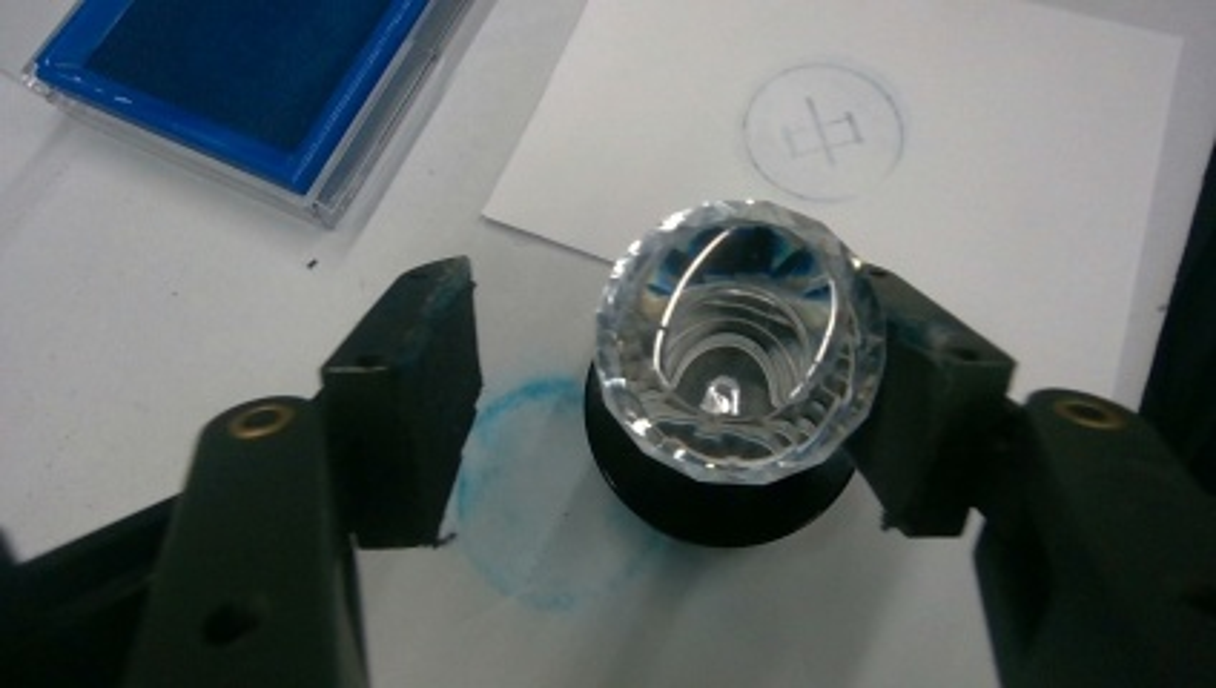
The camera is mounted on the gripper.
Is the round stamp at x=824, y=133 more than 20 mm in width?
Yes

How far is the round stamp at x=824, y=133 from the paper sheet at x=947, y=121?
31 mm

